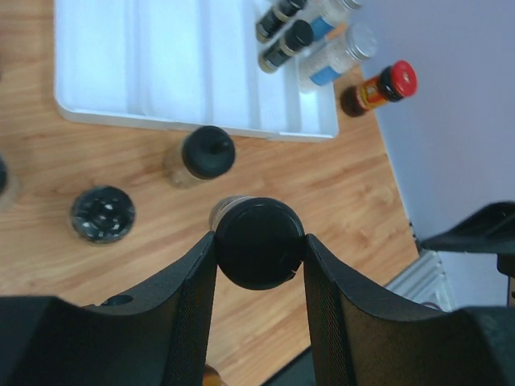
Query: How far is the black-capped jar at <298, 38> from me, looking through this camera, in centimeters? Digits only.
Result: 46.4
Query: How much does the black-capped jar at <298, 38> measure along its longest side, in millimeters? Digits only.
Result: 110
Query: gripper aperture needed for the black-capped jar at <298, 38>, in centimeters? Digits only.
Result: 3.4
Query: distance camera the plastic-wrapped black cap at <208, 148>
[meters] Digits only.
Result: 0.365
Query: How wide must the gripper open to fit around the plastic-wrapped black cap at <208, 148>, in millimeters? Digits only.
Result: 64
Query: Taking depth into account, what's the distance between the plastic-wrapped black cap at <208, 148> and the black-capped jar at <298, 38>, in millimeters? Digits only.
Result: 235
